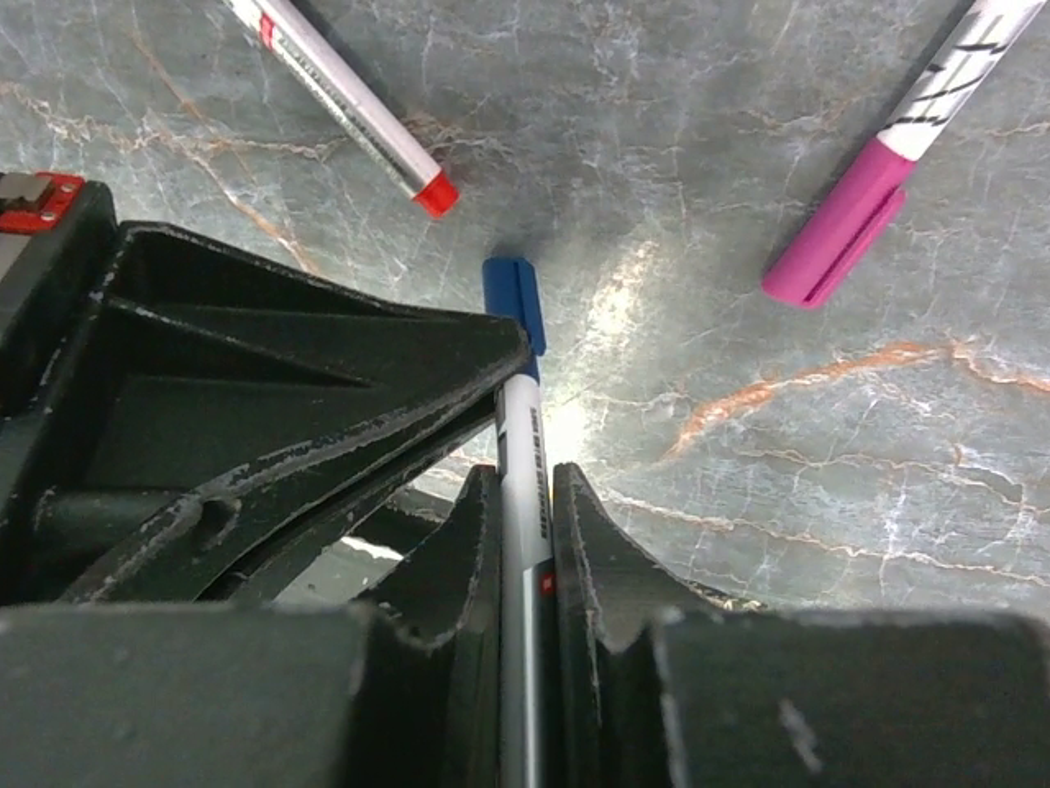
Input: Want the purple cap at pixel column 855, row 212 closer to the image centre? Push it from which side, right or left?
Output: right
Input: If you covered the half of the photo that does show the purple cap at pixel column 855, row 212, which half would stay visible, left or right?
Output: left
